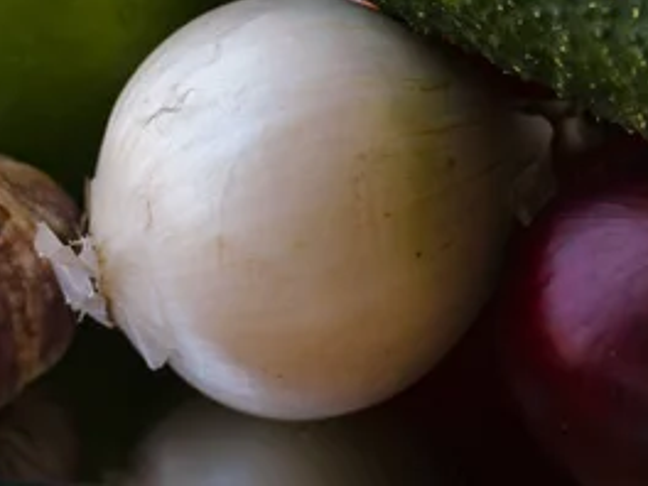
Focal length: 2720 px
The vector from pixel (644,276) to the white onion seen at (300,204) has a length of 5.3 cm.
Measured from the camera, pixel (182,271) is 41.3 cm away.
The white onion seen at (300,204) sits 41.0 cm from the camera.
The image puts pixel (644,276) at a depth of 39.5 cm.
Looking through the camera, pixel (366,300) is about 41.3 cm away.
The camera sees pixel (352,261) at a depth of 41.0 cm.
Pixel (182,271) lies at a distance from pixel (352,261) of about 2.6 cm.
